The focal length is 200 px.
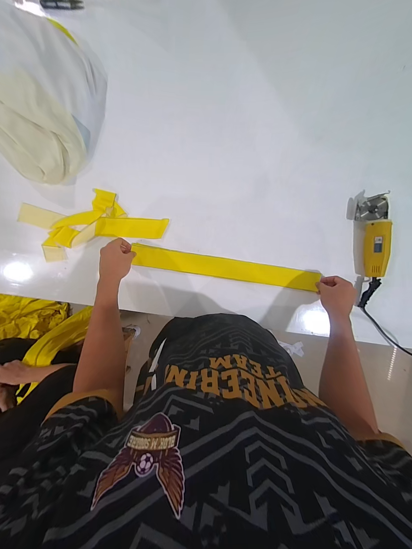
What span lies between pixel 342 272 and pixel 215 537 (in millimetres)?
699

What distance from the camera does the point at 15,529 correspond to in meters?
0.156

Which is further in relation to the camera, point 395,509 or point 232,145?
point 232,145

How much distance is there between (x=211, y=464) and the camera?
18.0 cm

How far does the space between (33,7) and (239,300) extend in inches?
40.71

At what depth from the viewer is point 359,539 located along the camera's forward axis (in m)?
0.153

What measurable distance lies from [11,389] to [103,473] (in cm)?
99.0

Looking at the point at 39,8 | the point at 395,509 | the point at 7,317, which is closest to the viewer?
the point at 395,509

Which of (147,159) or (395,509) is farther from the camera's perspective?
(147,159)

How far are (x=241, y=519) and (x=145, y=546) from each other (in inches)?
2.71

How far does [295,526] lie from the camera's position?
0.150m

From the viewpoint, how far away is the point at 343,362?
0.473m

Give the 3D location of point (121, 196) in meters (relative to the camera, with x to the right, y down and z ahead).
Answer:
(-0.263, -0.242, 0.620)

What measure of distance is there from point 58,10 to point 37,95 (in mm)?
282

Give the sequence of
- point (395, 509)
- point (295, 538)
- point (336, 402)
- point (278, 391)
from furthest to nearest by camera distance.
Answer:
point (336, 402) > point (278, 391) > point (395, 509) > point (295, 538)

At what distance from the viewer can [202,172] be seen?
613 mm

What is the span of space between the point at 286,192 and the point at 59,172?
0.680 metres

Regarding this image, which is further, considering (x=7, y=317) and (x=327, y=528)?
(x=7, y=317)

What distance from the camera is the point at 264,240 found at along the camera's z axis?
0.653 m

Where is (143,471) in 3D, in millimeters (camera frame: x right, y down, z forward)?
(-54, 170, 172)

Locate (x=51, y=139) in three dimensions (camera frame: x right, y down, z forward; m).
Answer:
(-0.438, -0.382, 0.567)

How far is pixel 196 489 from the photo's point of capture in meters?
0.163

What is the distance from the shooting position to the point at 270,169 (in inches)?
23.90
